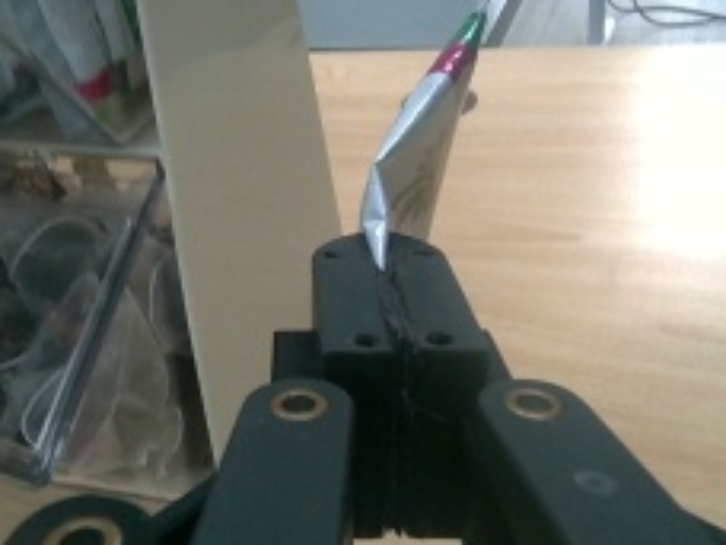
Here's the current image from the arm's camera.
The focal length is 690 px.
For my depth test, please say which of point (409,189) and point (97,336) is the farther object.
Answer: Point (97,336), it's more distant.
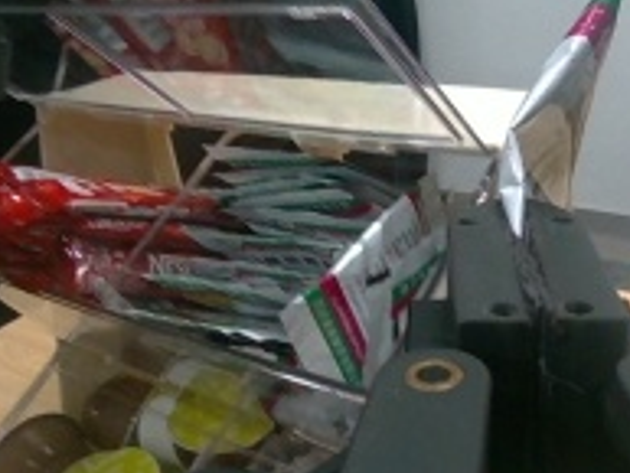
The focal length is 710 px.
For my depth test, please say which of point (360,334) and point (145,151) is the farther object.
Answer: Point (145,151), it's more distant.
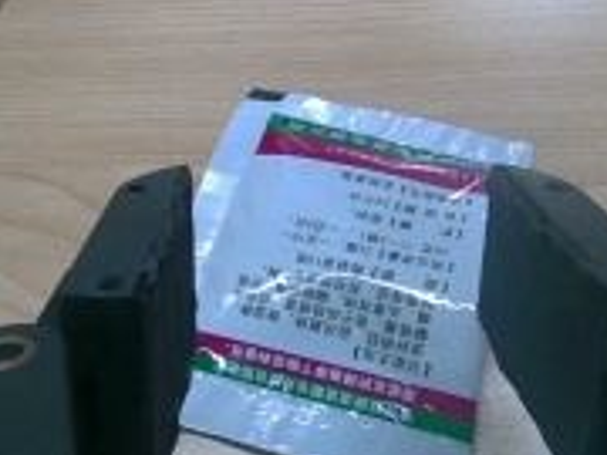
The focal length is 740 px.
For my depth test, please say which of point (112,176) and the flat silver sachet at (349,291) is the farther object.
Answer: Point (112,176), it's more distant.
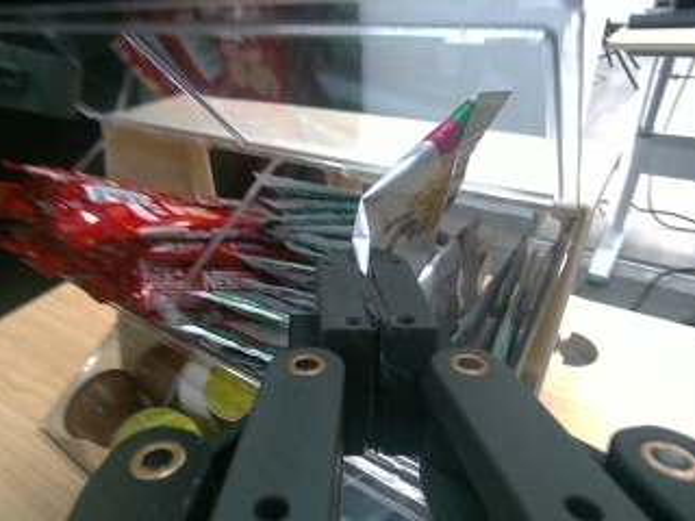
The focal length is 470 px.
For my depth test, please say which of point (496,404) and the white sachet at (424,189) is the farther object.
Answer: The white sachet at (424,189), it's more distant.
